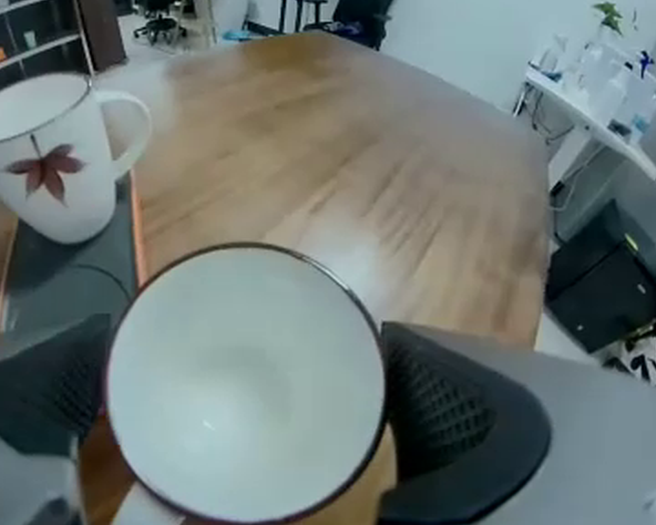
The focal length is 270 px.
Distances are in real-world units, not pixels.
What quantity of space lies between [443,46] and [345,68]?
1.971 m

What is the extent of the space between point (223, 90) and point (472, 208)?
1.145 ft

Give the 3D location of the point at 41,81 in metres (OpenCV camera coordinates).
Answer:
(-0.165, -0.100, 0.080)

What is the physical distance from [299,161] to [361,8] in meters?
2.353

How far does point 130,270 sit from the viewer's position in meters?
0.141

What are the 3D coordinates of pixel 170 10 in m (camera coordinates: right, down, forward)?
(-1.598, -2.791, 1.880)

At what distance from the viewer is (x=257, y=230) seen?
0.210m

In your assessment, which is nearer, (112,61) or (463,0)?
(112,61)

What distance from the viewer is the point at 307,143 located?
0.288 m

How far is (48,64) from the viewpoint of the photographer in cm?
91.1

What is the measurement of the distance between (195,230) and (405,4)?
8.195 ft

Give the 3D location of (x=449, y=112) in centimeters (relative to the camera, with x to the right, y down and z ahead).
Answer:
(22.2, -24.1, 43.5)

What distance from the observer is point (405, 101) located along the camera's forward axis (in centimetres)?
41.9

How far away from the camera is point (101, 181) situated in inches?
4.76

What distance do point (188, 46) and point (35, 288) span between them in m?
3.175

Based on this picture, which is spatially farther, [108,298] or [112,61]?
[112,61]

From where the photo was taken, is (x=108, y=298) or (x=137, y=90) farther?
(x=137, y=90)

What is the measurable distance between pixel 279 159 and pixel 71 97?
7.68 inches

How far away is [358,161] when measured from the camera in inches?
11.48

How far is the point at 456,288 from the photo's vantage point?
0.233 meters

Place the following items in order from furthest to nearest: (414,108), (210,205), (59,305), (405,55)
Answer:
(405,55) > (414,108) > (210,205) > (59,305)

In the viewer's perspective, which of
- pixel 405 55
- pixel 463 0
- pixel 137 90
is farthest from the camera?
pixel 405 55

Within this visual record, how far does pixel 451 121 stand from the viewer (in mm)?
415
